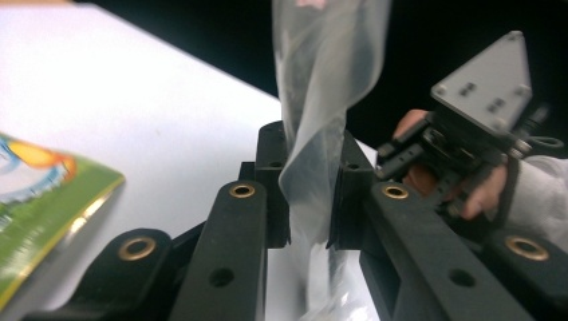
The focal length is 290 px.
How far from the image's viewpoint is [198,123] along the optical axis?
12.18 inches

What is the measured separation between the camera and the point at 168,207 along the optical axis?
211mm

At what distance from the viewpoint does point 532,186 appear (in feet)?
0.899

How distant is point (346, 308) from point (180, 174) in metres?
0.164

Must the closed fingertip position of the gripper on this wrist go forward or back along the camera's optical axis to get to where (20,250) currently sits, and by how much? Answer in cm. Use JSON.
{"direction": "forward", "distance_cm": 2.4}

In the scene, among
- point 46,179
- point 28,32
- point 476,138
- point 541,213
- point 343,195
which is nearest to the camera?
point 343,195

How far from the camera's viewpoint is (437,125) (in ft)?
0.825

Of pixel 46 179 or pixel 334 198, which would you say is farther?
pixel 46 179

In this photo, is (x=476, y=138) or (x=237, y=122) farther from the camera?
(x=237, y=122)

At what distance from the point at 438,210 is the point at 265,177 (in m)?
0.194

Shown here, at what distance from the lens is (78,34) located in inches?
13.94

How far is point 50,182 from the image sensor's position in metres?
0.166

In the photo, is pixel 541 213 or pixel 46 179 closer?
pixel 46 179

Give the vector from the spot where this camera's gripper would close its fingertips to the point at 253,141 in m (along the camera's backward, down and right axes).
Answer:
(-0.220, -0.017, -0.039)

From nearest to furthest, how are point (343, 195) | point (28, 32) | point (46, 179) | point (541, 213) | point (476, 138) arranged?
point (343, 195) < point (46, 179) < point (476, 138) < point (541, 213) < point (28, 32)

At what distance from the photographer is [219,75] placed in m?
0.425

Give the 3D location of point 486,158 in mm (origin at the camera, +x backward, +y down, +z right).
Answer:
(-234, -2, 164)

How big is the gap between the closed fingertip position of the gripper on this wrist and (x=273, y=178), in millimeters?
26

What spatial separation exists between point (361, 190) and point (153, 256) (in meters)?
0.056

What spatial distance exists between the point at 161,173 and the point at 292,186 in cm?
17.8

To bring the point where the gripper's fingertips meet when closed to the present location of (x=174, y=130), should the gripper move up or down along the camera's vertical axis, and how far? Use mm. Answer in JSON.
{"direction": "up", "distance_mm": 25}

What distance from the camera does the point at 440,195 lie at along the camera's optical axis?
22.9 centimetres

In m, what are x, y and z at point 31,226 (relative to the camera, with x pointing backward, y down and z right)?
(-0.141, 0.032, -0.124)

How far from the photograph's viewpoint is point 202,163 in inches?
10.33

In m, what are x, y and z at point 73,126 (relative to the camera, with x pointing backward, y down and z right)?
(-0.234, -0.028, -0.171)

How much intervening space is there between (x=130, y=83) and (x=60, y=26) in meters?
0.138

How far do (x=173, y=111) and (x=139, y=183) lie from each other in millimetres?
114
